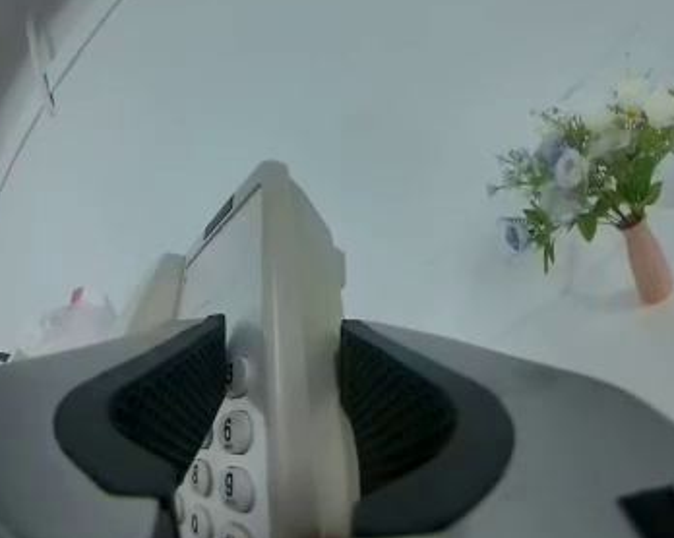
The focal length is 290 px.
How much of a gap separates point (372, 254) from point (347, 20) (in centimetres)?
50.1

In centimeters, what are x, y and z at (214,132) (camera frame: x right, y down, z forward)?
(-28.7, -31.5, 59.4)

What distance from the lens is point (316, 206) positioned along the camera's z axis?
0.594m

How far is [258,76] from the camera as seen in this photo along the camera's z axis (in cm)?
54.1

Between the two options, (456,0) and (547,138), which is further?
(456,0)

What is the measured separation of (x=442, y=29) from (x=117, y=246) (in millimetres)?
1028

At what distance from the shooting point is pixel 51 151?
2.412ft

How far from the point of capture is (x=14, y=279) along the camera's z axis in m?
0.974

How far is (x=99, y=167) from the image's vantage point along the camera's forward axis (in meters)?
0.692

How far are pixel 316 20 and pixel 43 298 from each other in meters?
1.483

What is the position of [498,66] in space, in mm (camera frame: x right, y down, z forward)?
(336, -364, 459)

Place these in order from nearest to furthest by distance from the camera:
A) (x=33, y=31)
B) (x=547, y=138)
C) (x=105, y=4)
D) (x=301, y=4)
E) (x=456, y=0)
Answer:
(x=547, y=138) → (x=456, y=0) → (x=301, y=4) → (x=105, y=4) → (x=33, y=31)

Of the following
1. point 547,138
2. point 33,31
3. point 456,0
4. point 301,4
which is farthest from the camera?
point 33,31

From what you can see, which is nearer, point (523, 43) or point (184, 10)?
point (523, 43)

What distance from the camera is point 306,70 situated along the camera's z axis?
1.710 ft

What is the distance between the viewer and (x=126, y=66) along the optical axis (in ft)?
1.938

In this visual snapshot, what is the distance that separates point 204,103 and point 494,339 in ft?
2.745

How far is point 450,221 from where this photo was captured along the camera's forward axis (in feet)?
1.819

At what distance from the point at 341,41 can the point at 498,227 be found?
0.491 meters

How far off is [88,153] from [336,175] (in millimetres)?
836

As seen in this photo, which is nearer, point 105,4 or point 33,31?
point 105,4

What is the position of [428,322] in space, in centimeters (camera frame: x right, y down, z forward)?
(18.5, 11.0, 61.1)

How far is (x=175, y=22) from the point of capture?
532 millimetres
